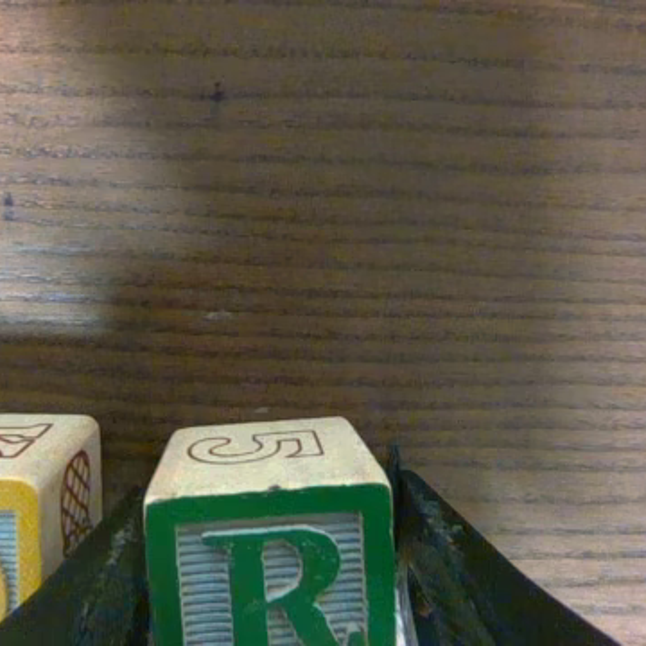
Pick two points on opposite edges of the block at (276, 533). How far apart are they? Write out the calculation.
Physical size ≈ 3.0 cm
Opposite edges: (146, 536), (392, 531)
Size in the image = √((392 - 146)² + (536 - 531)²) = 246 px
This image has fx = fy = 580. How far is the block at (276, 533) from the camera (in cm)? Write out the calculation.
Depth = focal length · physical size / size in the image = 580 · 3.0 / 246 = 7.1 cm
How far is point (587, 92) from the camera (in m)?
0.096
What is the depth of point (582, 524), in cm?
10.3
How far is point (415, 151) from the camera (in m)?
0.096
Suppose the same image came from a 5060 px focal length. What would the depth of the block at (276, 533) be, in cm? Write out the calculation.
Depth = focal length · physical size / size in the image = 5060 · 3.0 / 246 = 61.7 cm
